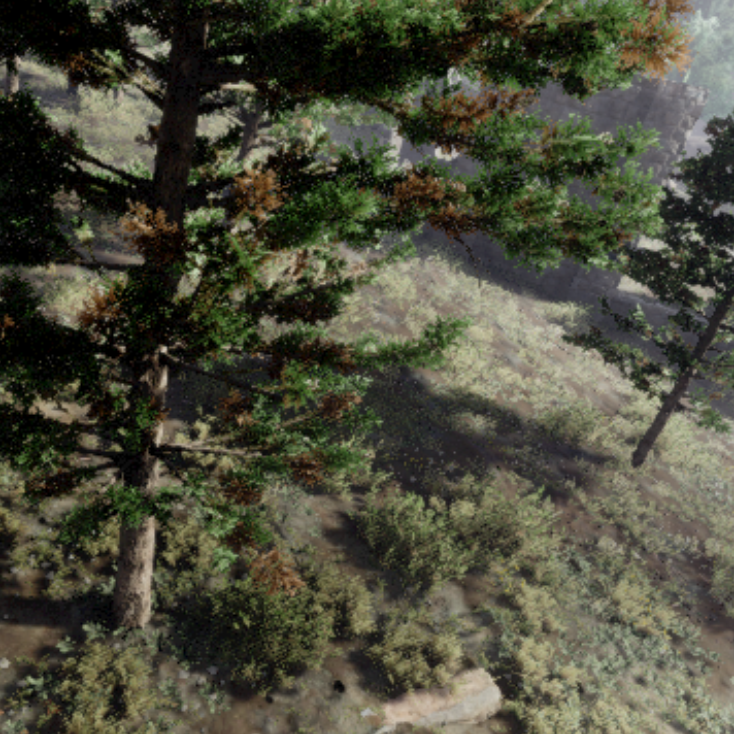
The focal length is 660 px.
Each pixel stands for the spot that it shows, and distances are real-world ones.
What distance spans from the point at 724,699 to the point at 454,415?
639 centimetres

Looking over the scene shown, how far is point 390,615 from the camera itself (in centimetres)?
812

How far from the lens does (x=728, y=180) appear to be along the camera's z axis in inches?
432

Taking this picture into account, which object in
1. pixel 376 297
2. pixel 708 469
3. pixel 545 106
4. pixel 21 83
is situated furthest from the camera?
pixel 21 83

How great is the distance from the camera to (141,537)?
639cm

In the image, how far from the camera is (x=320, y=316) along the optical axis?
640 cm

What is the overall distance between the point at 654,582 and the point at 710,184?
6.60 m

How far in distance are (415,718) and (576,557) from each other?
4836mm

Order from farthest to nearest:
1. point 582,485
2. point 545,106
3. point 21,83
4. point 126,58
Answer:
point 21,83 > point 545,106 > point 582,485 > point 126,58

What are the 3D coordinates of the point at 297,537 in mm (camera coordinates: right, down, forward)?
(-973, 2382, 8854)

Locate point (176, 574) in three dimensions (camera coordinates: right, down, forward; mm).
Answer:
(-2338, 2548, 7650)

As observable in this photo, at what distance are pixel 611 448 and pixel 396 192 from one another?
10935mm

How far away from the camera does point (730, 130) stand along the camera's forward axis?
1111cm

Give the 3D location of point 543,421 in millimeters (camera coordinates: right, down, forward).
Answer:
(3663, 1241, 14216)

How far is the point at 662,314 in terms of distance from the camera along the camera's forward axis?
21993 millimetres

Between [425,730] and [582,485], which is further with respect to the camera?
[582,485]

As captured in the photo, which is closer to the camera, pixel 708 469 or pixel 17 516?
pixel 17 516

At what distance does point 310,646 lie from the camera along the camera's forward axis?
23.6 ft

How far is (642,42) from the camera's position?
3350 millimetres

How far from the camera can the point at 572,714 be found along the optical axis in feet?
25.1

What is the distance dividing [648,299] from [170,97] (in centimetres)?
2383

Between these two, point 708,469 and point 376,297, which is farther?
point 376,297

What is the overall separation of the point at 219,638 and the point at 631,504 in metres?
8.54
